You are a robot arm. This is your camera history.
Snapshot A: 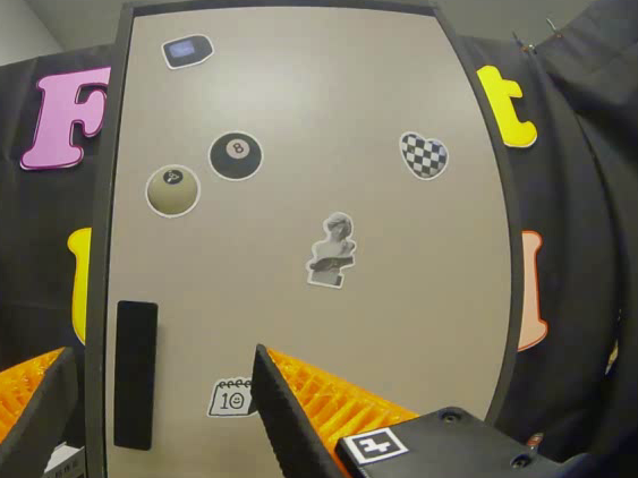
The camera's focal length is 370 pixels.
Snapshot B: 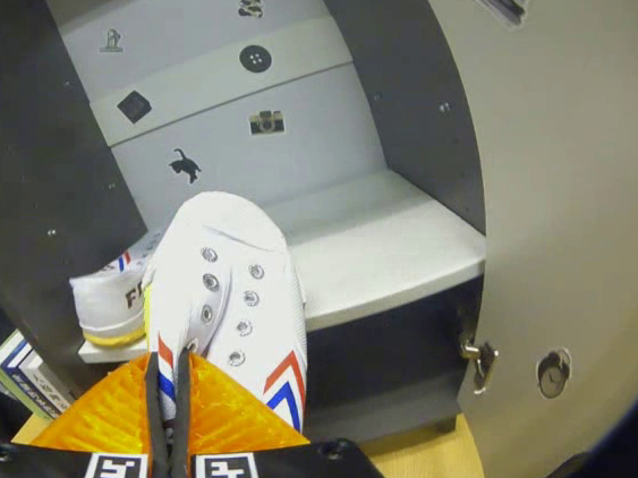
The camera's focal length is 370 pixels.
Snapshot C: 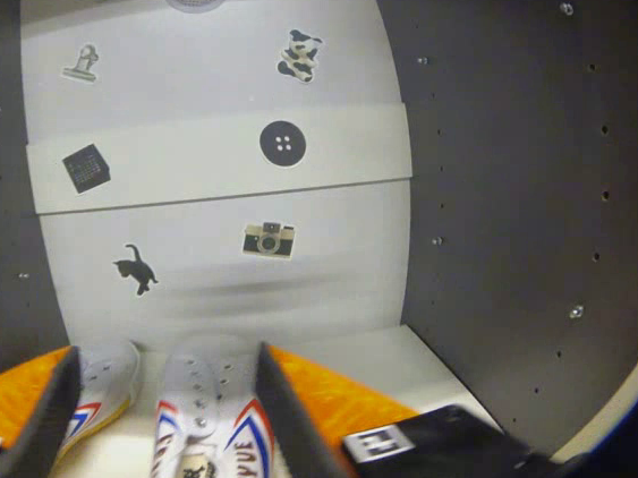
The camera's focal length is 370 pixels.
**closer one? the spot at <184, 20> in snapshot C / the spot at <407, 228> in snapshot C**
the spot at <184, 20> in snapshot C

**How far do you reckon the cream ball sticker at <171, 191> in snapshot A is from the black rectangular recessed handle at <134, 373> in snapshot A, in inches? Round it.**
6 in

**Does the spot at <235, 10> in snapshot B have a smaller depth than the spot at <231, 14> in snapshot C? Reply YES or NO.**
NO

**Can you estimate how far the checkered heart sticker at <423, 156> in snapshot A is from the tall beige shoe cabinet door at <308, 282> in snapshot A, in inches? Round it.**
6 in

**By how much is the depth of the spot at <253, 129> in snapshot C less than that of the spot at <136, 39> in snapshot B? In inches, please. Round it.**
3 in

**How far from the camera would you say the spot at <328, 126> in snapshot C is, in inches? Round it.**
12 in

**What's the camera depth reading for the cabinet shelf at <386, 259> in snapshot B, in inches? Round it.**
12 in

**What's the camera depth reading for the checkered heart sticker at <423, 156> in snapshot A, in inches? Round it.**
12 in

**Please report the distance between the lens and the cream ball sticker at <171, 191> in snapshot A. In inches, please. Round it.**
11 in

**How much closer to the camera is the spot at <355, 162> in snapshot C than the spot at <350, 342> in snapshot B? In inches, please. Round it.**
5 in

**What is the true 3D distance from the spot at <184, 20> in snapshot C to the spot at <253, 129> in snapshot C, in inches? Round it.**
5 in

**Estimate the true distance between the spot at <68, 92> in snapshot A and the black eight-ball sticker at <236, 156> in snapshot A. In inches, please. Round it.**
29 in

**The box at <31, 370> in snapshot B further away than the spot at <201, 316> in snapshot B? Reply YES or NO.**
YES

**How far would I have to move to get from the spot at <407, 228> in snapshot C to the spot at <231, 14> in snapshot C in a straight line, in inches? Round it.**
11 in

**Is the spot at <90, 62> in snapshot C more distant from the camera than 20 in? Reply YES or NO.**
NO

